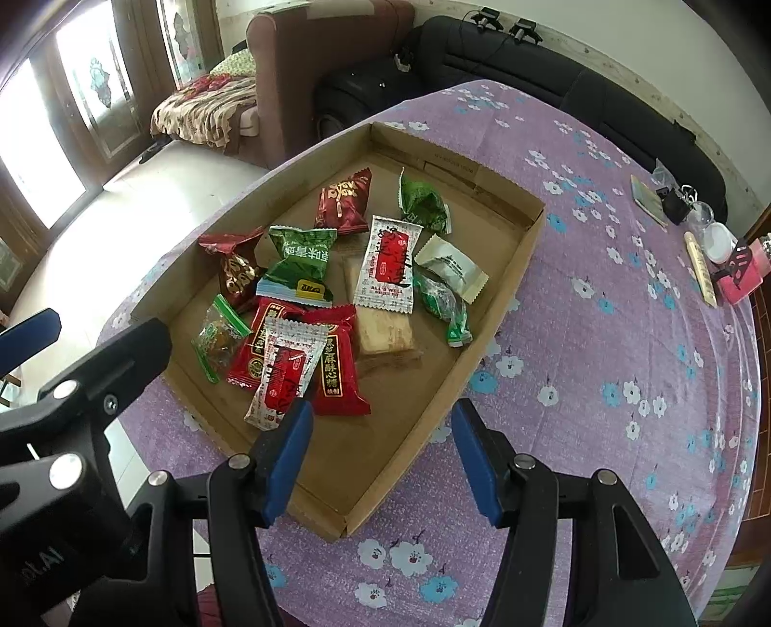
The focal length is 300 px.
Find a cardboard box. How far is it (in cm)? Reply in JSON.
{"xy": [357, 458], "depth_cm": 16.6}
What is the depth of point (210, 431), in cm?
13.2
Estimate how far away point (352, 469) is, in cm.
16.3
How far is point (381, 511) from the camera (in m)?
0.153
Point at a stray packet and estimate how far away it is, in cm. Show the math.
Position in the image: (437, 255)
Endpoints: (424, 245), (480, 290)
Size in pixels = √((480 − 424)² + (290 − 245)²) = 72 px
Real size ≈ 5.4 cm
Depth = focal length × real size / size in pixels = 300 × 5.4 / 72 = 22.5 cm
